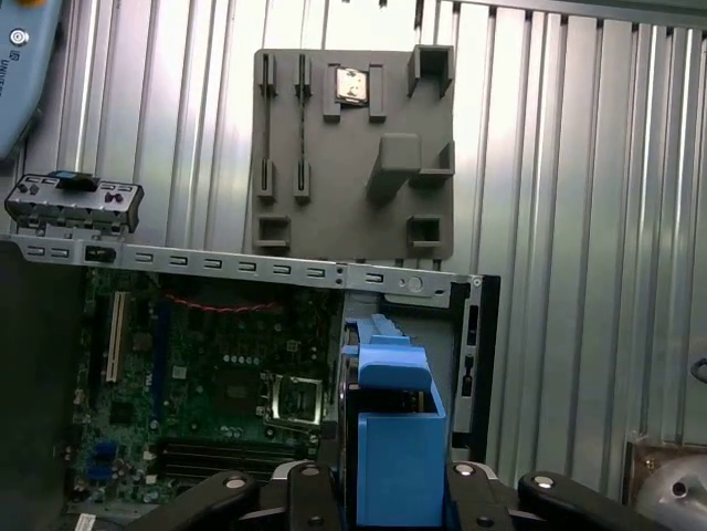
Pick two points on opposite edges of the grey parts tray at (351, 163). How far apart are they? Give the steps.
Real span ≈ 20.2 cm
Edges: (252, 152), (453, 152)
Span in pixels = 453 − 252 = 201 px
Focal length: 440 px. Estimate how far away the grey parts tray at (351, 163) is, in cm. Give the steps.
Distance from the camera = focal length × real span ÷ span in pixels = 440 × 20.2 ÷ 201 = 44.2 cm
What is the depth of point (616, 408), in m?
0.464
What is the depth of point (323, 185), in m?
0.448
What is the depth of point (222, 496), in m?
0.097
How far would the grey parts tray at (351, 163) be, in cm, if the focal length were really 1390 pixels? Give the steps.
Distance from the camera = focal length × real span ÷ span in pixels = 1390 × 20.2 ÷ 201 = 139.7 cm
